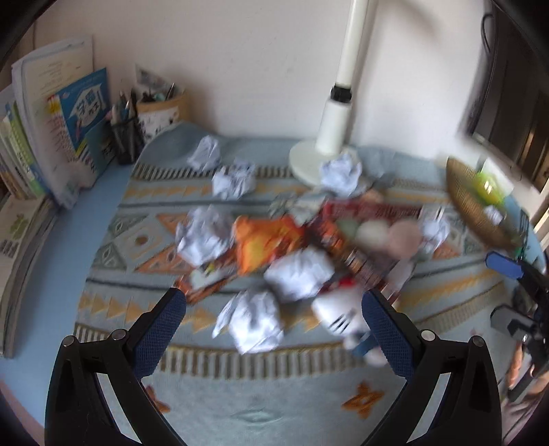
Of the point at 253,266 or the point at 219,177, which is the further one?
the point at 219,177

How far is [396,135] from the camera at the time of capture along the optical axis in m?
0.410

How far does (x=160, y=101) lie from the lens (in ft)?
0.888

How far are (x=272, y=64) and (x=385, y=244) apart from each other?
0.357 metres

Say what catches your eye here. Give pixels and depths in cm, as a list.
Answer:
- patterned cloth (240, 405): 13.9 cm
- orange snack bag (266, 240): 20.2 cm

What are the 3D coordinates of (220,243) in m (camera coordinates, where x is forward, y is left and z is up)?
(0.218, 0.055, -0.015)

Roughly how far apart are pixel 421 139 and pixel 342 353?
1.737 feet

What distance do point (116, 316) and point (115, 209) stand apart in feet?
0.605

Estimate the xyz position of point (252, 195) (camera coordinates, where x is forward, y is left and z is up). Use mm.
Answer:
(311, 30, 50)

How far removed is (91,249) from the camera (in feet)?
0.740

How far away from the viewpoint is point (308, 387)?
0.153 metres

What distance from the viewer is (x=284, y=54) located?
0.939 feet

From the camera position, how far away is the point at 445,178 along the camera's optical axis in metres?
0.411

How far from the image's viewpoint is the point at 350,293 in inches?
6.94

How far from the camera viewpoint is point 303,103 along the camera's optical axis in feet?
1.215

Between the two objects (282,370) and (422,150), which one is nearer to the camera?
(282,370)

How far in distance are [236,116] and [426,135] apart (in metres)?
0.472

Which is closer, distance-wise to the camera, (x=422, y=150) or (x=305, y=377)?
(x=305, y=377)
